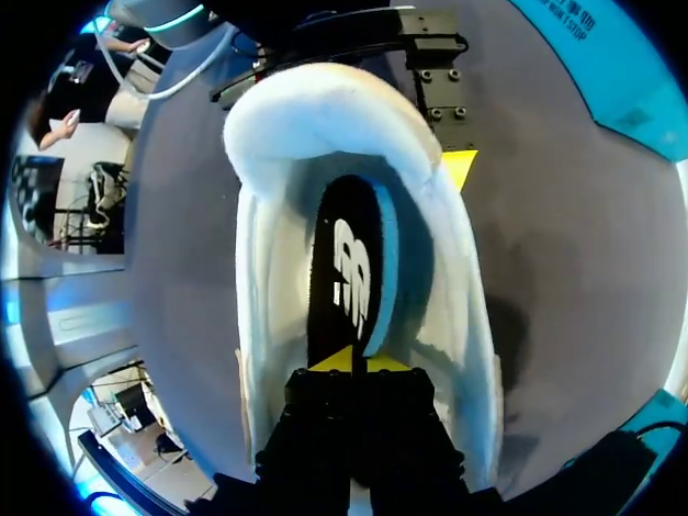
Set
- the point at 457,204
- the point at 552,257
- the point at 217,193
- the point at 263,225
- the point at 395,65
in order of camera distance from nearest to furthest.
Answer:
the point at 457,204 → the point at 263,225 → the point at 552,257 → the point at 395,65 → the point at 217,193

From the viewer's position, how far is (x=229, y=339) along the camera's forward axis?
0.608 feet

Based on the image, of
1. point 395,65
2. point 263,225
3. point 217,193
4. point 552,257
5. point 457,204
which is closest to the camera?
point 457,204

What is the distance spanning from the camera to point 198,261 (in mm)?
193

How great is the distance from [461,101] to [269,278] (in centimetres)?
11.8

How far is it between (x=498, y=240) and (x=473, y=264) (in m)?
0.091

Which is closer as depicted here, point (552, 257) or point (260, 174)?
point (260, 174)

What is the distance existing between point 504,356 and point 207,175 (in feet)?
0.979

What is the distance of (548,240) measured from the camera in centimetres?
11.6

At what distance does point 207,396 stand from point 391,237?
0.279 m

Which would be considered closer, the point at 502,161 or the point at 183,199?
the point at 502,161

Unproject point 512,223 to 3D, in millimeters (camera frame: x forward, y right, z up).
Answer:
(124, 113, 24)

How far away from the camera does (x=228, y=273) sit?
0.182 metres

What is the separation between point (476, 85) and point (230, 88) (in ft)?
0.577

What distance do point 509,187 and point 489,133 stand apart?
0.043 meters

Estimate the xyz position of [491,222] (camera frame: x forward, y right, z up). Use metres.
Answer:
(0.129, 0.096, 0.024)

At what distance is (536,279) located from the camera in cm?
12.0

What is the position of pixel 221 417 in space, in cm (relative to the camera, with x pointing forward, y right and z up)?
(20.2, -15.5, -19.1)

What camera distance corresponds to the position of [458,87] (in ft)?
0.251

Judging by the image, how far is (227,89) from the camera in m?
0.088

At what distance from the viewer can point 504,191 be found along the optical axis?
4.91 inches

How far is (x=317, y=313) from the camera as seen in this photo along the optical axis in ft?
0.381

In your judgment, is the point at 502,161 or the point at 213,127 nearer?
the point at 502,161
